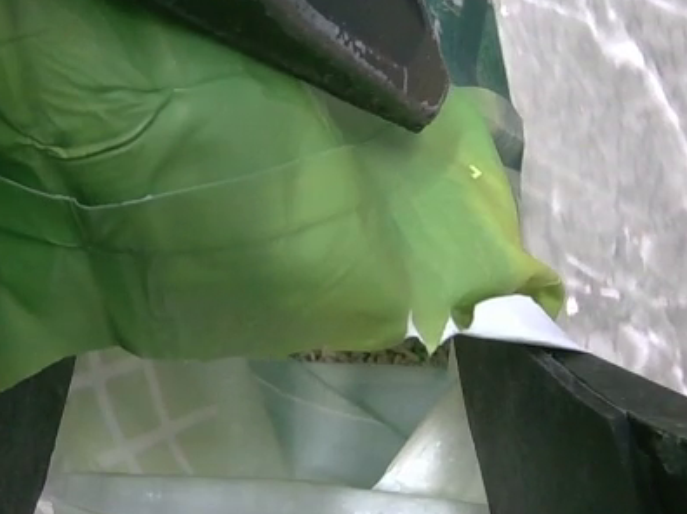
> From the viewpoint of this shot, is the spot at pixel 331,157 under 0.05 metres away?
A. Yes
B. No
B
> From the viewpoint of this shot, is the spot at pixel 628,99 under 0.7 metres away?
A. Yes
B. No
A
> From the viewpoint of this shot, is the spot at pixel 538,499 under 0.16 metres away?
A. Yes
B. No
A
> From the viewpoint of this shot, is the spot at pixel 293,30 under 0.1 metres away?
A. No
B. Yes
B
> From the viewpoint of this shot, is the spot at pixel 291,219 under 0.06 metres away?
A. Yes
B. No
B
